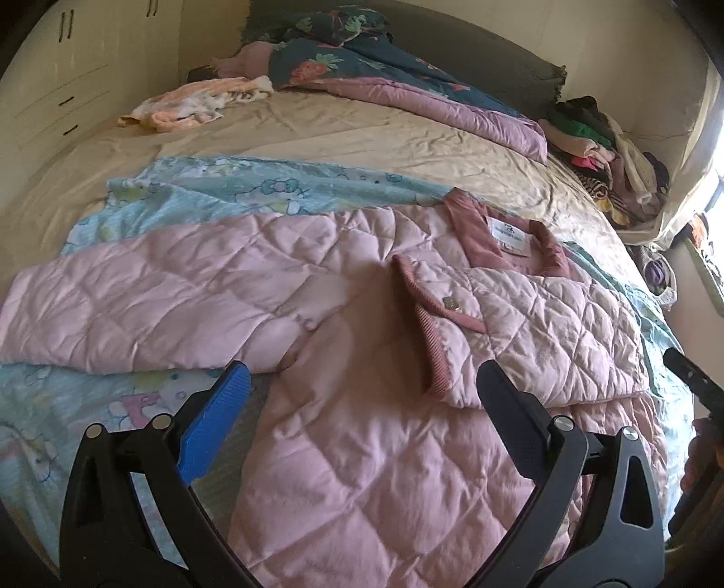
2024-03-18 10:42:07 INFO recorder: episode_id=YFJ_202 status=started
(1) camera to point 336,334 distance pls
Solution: ~0.214 metres
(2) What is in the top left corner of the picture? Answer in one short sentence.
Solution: It is a white cabinet with dark handles.
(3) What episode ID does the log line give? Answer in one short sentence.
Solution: The episode ID is YFJ_202.
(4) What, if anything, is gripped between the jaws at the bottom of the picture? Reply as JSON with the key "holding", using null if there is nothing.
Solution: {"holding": null}
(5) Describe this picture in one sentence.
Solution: A pink quilted jacket with one sleeve folded across it lies on a light blue cartoon-print sheet on a bed, with open black gripper jaws in the foreground.
